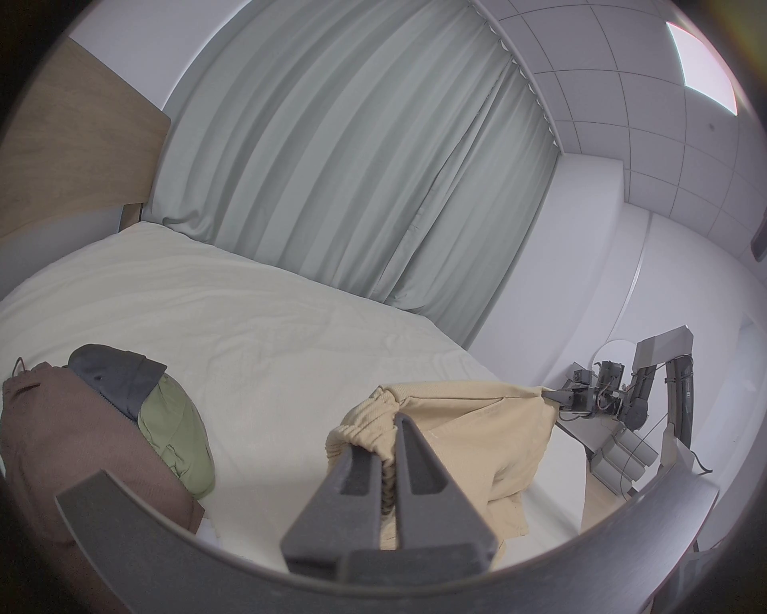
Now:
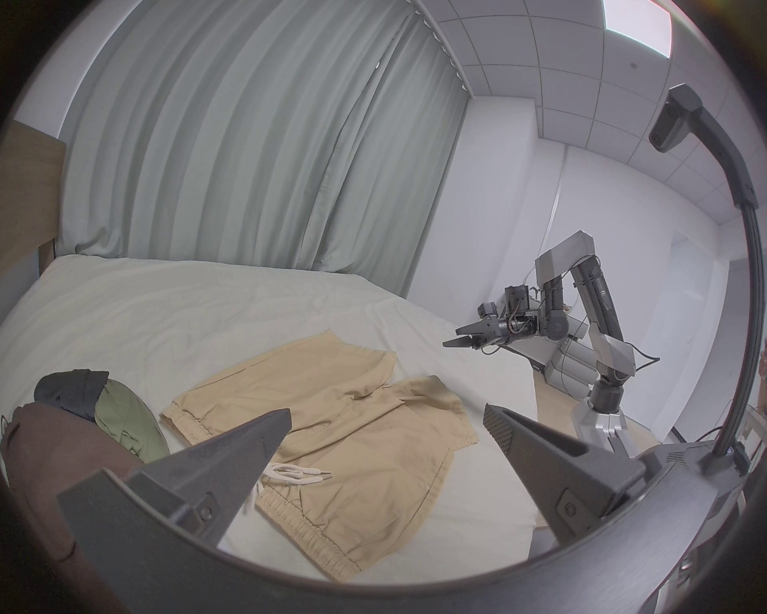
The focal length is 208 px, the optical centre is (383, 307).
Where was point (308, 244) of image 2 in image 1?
[387, 278]
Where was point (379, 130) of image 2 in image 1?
[474, 178]
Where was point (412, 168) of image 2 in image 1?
[499, 221]
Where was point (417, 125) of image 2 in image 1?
[509, 178]
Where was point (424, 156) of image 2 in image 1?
[512, 210]
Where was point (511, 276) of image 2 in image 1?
[580, 349]
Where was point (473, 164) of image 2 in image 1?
[559, 223]
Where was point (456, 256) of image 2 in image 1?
[528, 317]
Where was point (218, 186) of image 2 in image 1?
[315, 204]
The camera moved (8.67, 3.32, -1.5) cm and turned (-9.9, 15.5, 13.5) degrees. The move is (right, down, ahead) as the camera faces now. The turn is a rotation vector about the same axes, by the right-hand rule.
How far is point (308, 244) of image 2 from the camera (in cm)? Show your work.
Same point in image 1: (387, 278)
Lens distortion: small
Without the rotation = (387, 278) rotated by (9.9, -15.5, -13.5) degrees = (317, 245)
Disparity in x = 317 - 308 = 9 px, too small to triangulate
Depth by eye ≈ 129.7 cm
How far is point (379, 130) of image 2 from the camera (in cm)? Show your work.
Same point in image 1: (474, 178)
Lens distortion: too large to triangulate
Depth by eye ≈ 122.6 cm
